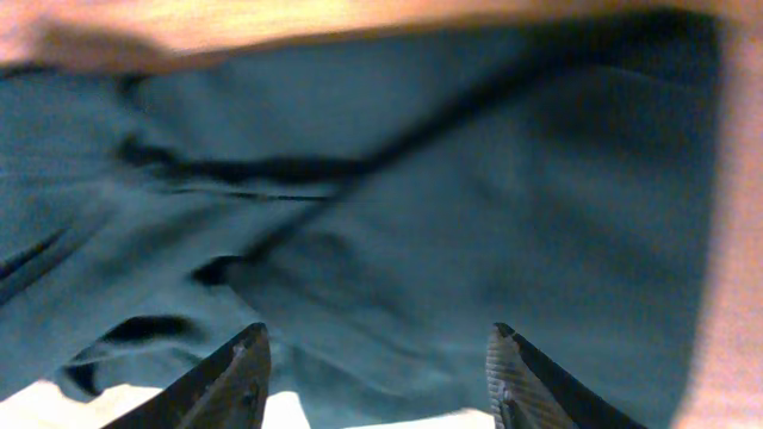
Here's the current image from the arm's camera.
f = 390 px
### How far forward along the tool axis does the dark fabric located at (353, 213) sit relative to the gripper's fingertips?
0.094 meters forward.

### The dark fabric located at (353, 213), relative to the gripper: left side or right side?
Left, I think.

